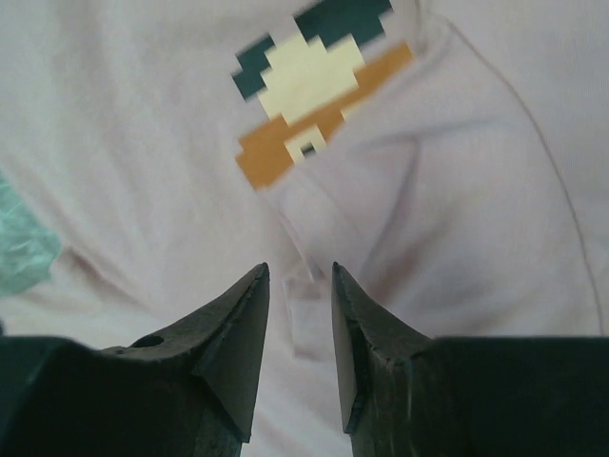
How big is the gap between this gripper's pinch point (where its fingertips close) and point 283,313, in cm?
10.1

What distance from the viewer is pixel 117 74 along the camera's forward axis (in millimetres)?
199

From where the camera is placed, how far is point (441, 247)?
0.21 metres

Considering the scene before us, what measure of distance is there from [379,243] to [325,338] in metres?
0.08

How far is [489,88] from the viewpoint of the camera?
6.79 inches

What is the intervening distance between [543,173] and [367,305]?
138 millimetres

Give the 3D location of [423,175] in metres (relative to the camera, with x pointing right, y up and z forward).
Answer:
(0.058, 0.026, 0.193)

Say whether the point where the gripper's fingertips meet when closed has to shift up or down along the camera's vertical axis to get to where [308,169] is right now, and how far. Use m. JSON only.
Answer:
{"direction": "up", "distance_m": 0.049}

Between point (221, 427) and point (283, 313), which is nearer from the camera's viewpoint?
point (221, 427)

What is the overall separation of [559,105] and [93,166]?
251mm

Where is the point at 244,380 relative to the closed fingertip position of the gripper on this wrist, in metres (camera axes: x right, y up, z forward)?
(-0.013, -0.023, -0.048)

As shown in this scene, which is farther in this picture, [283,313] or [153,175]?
[283,313]

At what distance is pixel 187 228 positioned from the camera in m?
0.23

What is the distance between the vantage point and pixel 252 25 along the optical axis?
0.18 meters

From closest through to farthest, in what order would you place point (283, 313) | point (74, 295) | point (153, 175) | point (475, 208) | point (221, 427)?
1. point (221, 427)
2. point (475, 208)
3. point (153, 175)
4. point (283, 313)
5. point (74, 295)

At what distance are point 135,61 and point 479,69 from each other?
17.1cm

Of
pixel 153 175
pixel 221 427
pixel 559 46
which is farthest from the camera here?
pixel 153 175

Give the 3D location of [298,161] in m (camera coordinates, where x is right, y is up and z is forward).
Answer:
(-0.007, 0.035, 0.201)

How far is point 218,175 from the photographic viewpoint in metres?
0.21

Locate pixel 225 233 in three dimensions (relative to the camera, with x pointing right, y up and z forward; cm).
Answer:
(-5.2, -0.4, 22.4)

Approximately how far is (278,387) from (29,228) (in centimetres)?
20.4

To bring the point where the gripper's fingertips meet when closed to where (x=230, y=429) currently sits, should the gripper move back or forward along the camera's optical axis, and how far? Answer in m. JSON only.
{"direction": "back", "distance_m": 0.063}

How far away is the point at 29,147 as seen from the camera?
226mm

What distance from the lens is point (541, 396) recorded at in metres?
0.03

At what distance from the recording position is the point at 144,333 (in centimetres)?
27.0

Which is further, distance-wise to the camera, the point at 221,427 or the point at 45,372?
the point at 221,427

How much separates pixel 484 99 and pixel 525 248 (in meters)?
0.08
